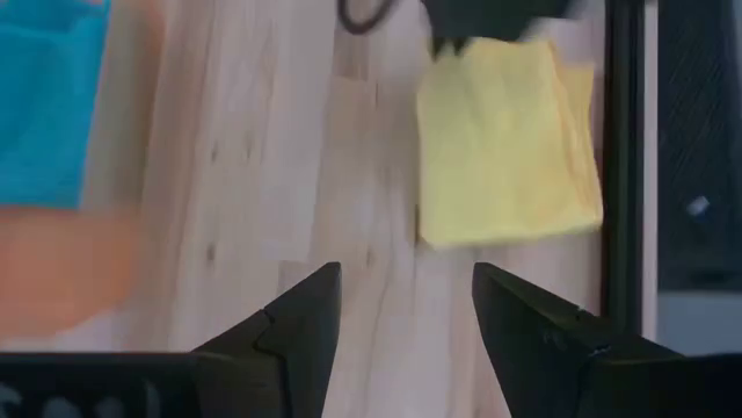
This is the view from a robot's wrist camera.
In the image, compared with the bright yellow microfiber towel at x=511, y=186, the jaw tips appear lower.
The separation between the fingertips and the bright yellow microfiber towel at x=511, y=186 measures 17.7 centimeters.
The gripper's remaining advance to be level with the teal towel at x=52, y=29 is 21.0 centimeters.
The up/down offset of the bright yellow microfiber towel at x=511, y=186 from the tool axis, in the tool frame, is 2.0 centimeters down.
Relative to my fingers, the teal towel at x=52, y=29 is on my left.
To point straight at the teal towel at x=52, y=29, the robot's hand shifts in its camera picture up.
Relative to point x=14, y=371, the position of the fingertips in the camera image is higher.
